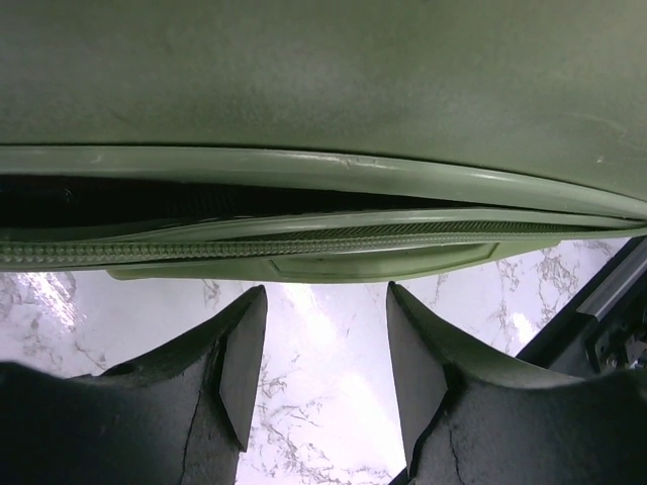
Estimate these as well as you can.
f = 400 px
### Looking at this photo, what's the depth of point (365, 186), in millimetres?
97 millimetres.

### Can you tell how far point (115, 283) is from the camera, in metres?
0.191 metres.

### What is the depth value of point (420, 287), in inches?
11.1 inches.

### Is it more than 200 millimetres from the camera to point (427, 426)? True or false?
False.

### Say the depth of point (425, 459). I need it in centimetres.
9.0 centimetres.

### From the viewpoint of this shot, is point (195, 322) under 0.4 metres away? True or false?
True.

